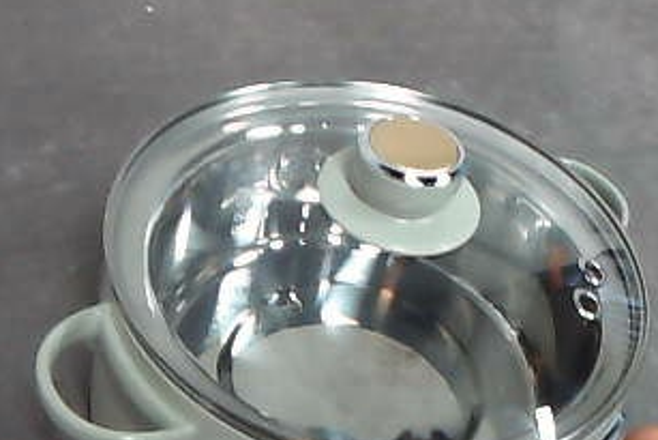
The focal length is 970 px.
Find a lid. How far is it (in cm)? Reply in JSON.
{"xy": [273, 271], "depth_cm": 50.1}
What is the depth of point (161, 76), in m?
0.711
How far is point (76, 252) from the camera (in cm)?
57.5
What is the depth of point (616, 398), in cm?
40.2
